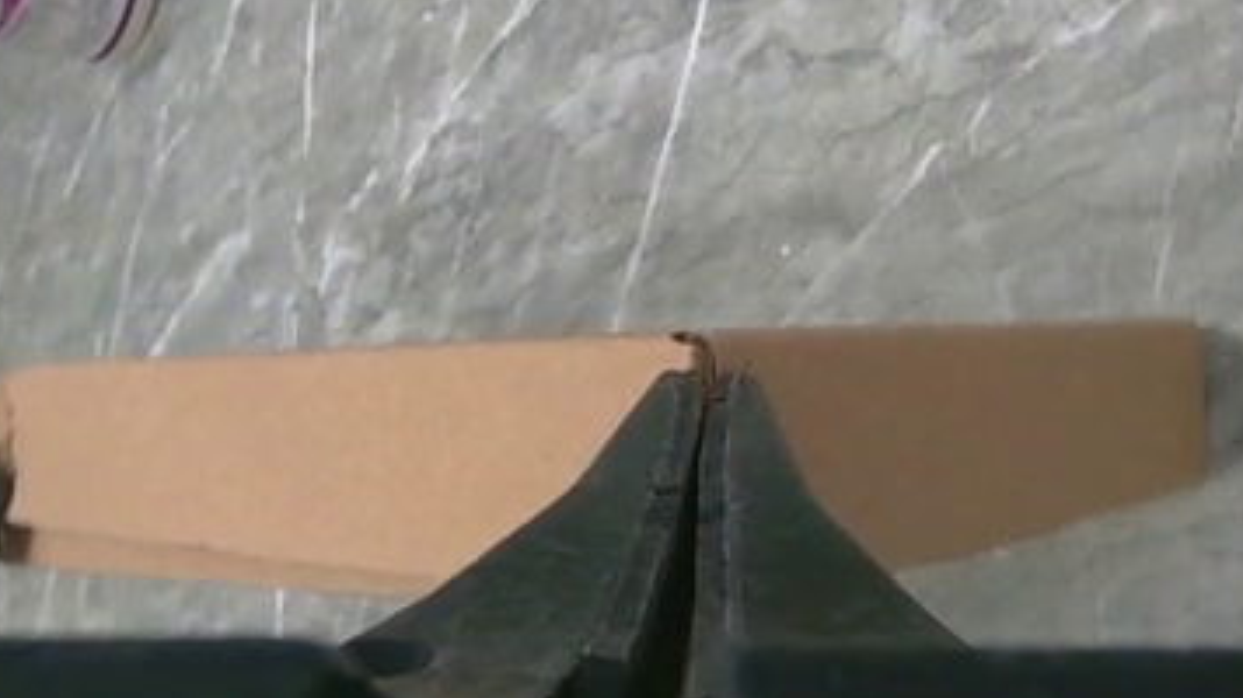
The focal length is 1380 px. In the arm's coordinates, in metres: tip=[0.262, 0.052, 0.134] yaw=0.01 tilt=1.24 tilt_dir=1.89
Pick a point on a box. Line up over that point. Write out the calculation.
Box: pixel (347, 469)
Going straight down, the gripper lands at: (1061, 455)
Gap right in the image ≈ -0.076 m
Gap up in the image ≈ -0.003 m
Image right, in the arm's axes = (cos(yaw), sin(yaw)) = (cos(0.01), sin(0.01)) = (1.000, 0.010)
Image up, in the arm's axes = (-sin(yaw), cos(yaw)) = (-0.010, 1.000)
Move = gap right × image right + gap up × image up = -0.076 × (1.000, 0.010) + (-0.003) × (-0.010, 1.000) = (-0.076, -0.004) m
New position = tip + move = (0.262, 0.052) + (-0.076, -0.004) = (0.186, 0.048) m
Length of the move = √((-0.076)² + (-0.004)²) = 0.076 m
Already lined up (within 0.02 m)? 0.076 ≥ 0.02, so no
